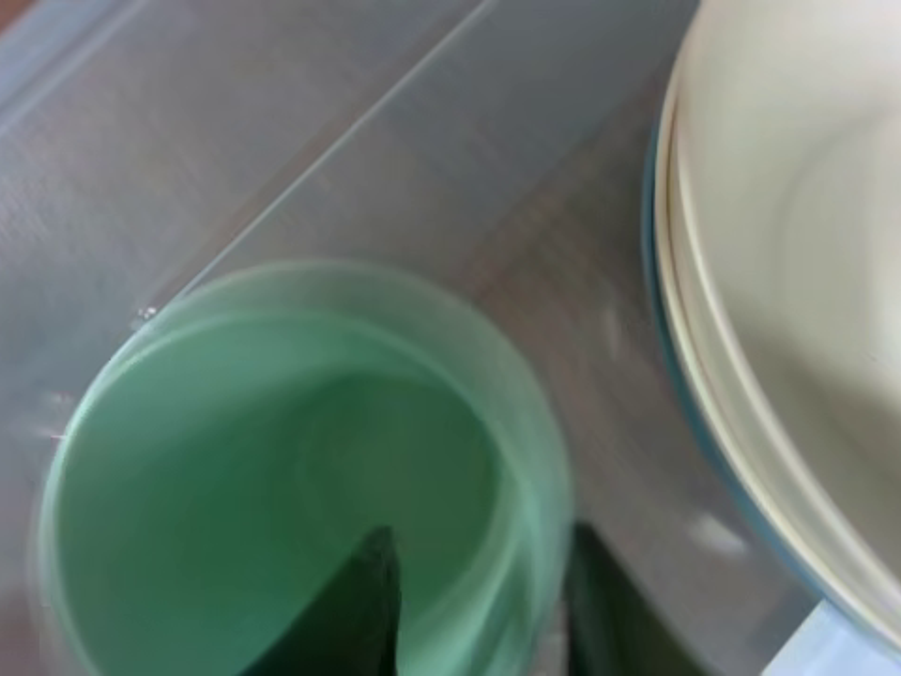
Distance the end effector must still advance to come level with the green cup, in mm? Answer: Approximately 72 mm
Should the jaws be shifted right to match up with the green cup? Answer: No
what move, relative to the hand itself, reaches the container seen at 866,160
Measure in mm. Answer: Right 112 mm / up 46 mm / forward 103 mm
